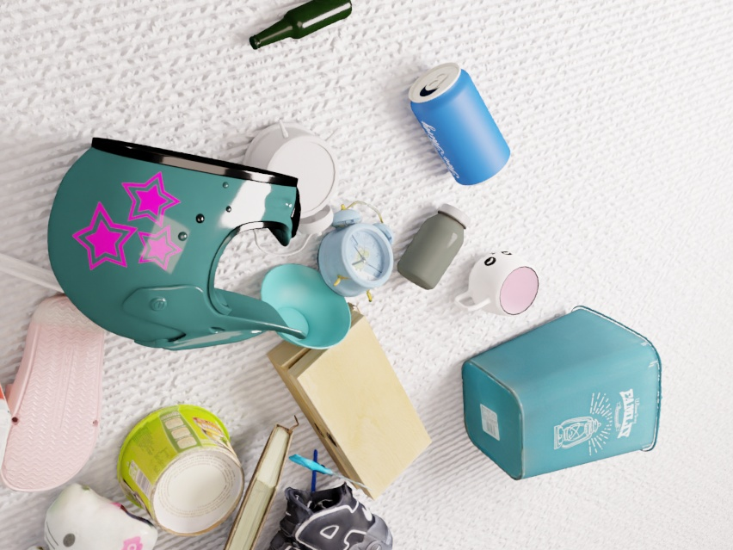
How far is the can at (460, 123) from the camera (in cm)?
98.8
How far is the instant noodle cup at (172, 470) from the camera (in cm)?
94.7
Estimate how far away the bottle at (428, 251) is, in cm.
104.2
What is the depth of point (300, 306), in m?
0.945
